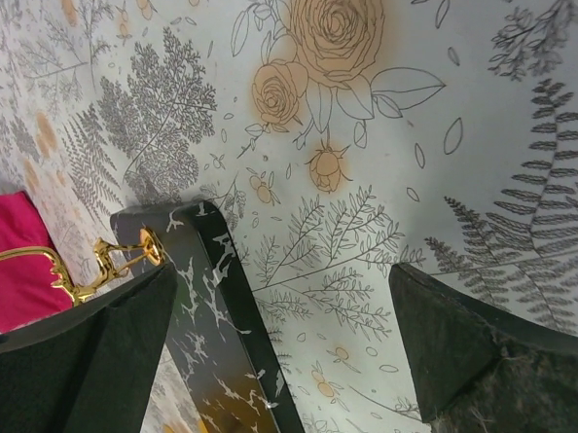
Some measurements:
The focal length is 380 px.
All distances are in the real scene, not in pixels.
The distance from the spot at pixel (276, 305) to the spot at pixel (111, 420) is 145 mm.
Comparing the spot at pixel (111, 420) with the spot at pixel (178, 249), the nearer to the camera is the spot at pixel (111, 420).
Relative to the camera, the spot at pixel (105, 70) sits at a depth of 255 mm.
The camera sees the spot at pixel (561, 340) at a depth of 74 mm.
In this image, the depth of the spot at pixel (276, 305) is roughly 233 mm.
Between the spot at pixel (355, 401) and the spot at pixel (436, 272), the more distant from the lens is the spot at pixel (355, 401).
